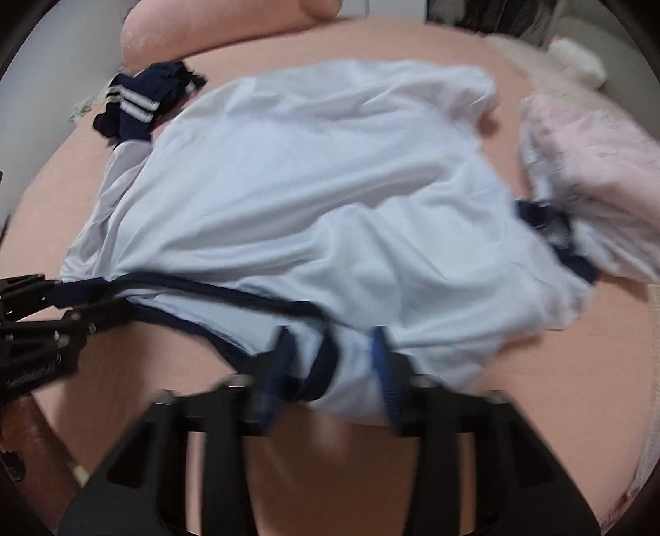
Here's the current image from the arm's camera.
[request] I'd like the distance from the camera to pixel x=367, y=243. Report lengths in cm.
[reply] From the lens, pixel x=367, y=243 is about 12.7 centimeters away.
[request] Compute the depth of pixel x=482, y=98 in camera coordinates. Report lengths in cm.
[reply] Relative to the camera, pixel x=482, y=98 sits at a depth of 17.8 centimeters.
[request] Which is closer to where the photo was taken from, pixel x=239, y=164 or pixel x=389, y=68?
[reply] From the camera's viewpoint, the closer of pixel x=239, y=164 and pixel x=389, y=68 is pixel x=239, y=164.
